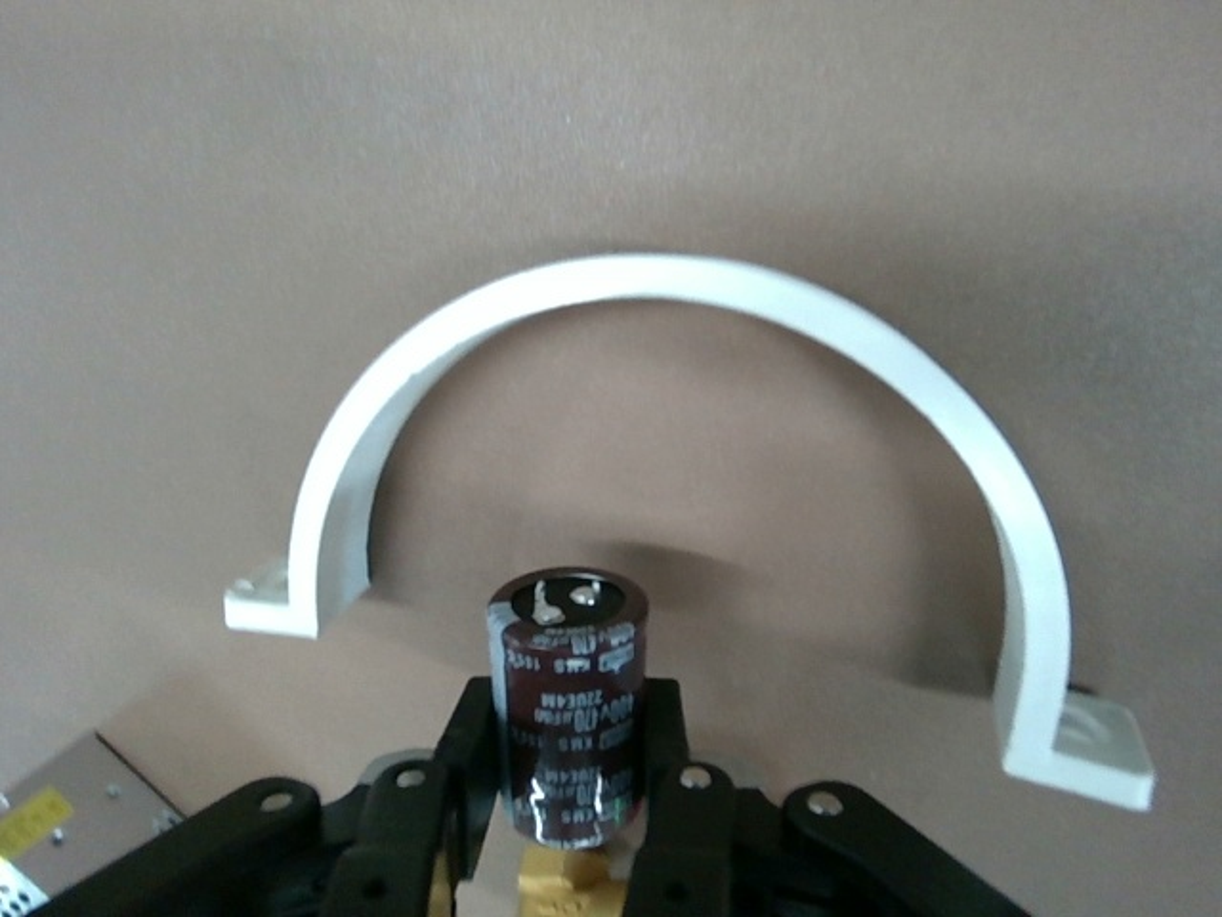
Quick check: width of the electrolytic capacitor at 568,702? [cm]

Roughly 2.7 centimetres.

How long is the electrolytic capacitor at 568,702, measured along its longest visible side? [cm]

I'd say 5.3 centimetres.

